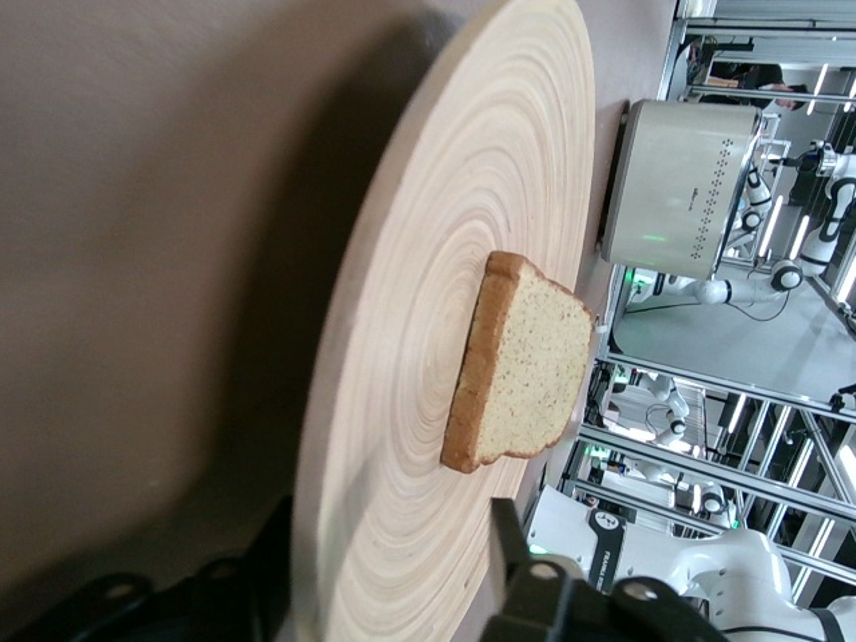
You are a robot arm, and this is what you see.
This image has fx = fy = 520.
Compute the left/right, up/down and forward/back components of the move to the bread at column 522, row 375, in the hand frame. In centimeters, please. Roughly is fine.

right: 6, up: 2 and forward: 13

